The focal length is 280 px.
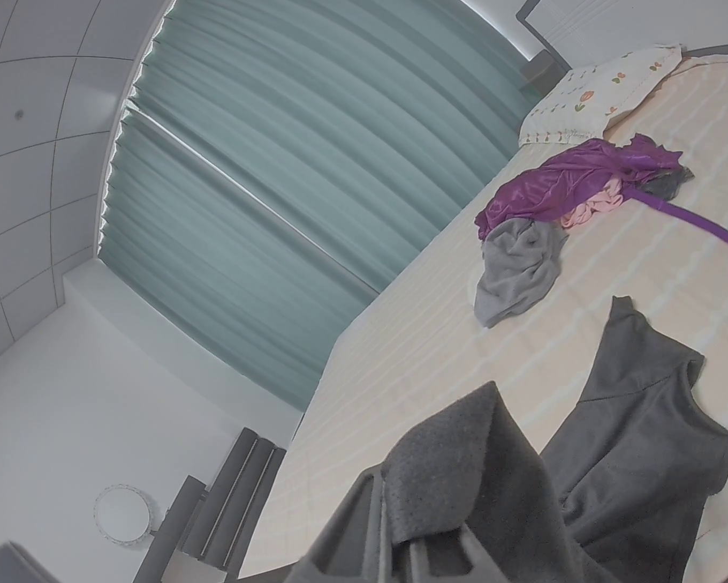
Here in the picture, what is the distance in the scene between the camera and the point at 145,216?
202.2cm

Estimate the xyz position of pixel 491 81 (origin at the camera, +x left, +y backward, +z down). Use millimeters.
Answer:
(-684, -1287, -1211)

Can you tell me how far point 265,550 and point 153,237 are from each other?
2.469 metres

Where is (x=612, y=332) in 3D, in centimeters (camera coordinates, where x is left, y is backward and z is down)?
(-28.9, -24.8, 4.0)

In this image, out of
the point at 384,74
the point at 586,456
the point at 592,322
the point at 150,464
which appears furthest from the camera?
the point at 150,464

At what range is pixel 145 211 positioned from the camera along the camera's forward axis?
199.9 cm

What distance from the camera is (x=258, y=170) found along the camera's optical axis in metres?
1.707

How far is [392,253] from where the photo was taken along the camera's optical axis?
5.872 feet

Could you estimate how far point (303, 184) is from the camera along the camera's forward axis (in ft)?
5.586

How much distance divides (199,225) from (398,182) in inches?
59.21

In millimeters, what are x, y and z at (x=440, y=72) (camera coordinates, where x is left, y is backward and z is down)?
(-392, -1299, -1226)

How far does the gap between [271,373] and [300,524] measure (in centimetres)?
212.4

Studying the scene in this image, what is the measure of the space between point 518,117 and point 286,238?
64.78 inches

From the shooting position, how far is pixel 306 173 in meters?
1.667

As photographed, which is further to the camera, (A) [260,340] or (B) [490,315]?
(A) [260,340]

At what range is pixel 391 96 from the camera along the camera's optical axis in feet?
4.570

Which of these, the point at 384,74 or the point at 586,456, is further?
the point at 384,74

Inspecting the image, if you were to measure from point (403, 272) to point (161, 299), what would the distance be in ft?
7.832

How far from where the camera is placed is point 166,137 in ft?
5.543

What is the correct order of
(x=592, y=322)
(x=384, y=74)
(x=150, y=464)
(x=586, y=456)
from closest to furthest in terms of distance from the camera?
1. (x=586, y=456)
2. (x=592, y=322)
3. (x=384, y=74)
4. (x=150, y=464)

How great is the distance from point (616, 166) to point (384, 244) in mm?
1455

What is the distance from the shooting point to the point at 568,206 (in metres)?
0.452
